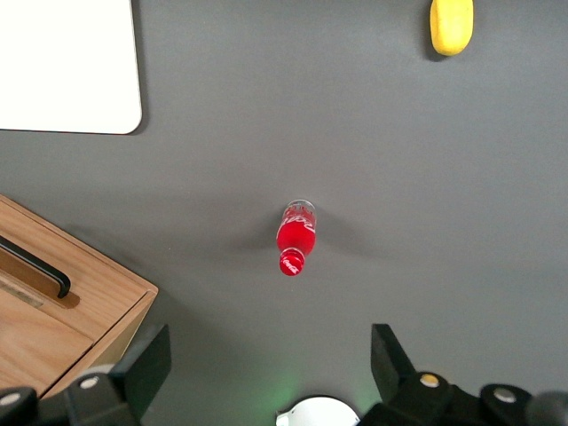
For this image, determine the depth of the coke bottle at <295, 237>.
Answer:
Approx. 42.7 centimetres.
For this image, determine the depth of the tray at <67, 67>.
Answer:
Approx. 51.9 centimetres.
For this image, determine the depth of the spot at pixel <211, 122>.
Answer:
Approx. 52.8 centimetres.
For this image, determine the depth of the spot at pixel <162, 14>.
Answer:
Approx. 48.6 centimetres.
For this image, determine the depth of the spot at pixel <556, 221>.
Answer:
Approx. 53.0 centimetres.
For this image, determine the depth of the spot at pixel <477, 74>.
Answer:
Approx. 47.6 centimetres.
is the spot at pixel <431, 212> further away than 90 centimetres from cam
Answer:
No.
Find the depth of the spot at pixel <248, 74>.
Answer:
Approx. 50.2 centimetres.
